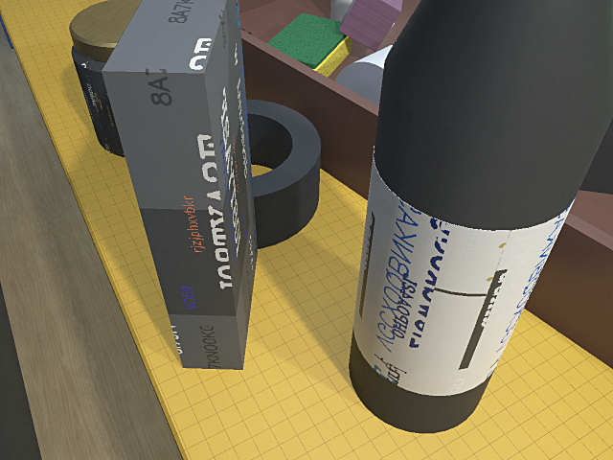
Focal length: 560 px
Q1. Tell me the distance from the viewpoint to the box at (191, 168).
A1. 21.4 centimetres

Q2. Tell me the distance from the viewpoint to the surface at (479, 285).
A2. 20.6 centimetres

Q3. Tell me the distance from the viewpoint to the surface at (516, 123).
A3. 15.8 centimetres

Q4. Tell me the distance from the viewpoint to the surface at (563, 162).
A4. 16.9 centimetres

